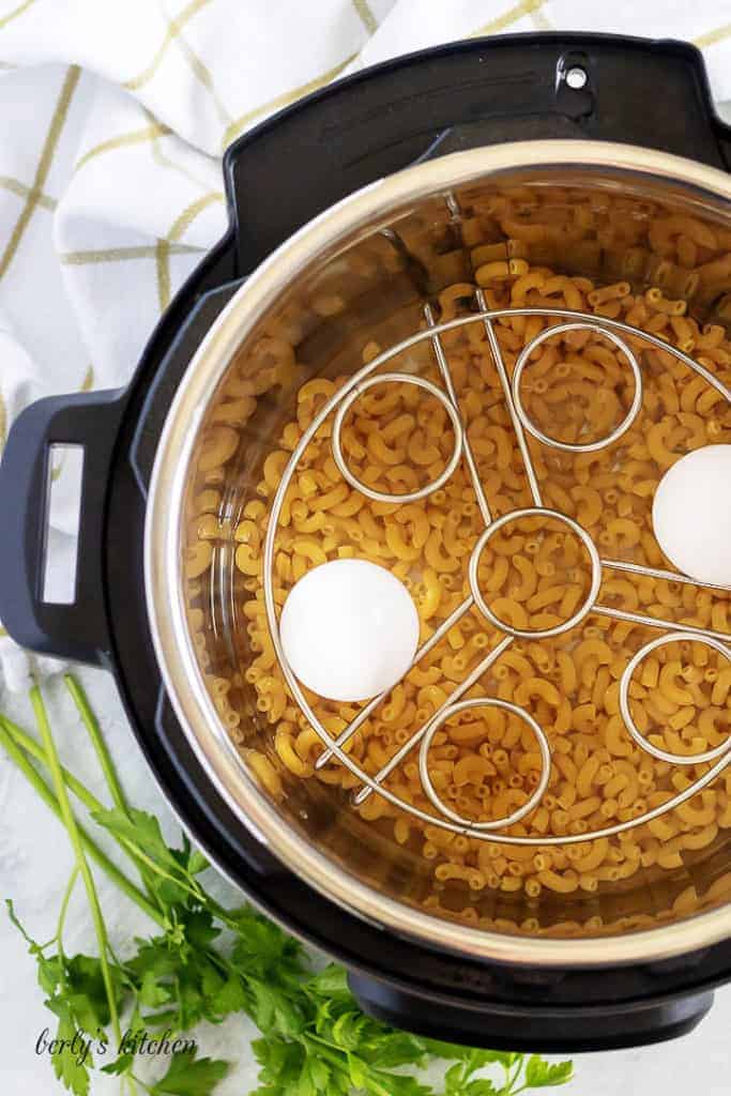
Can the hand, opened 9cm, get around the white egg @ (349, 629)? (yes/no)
yes
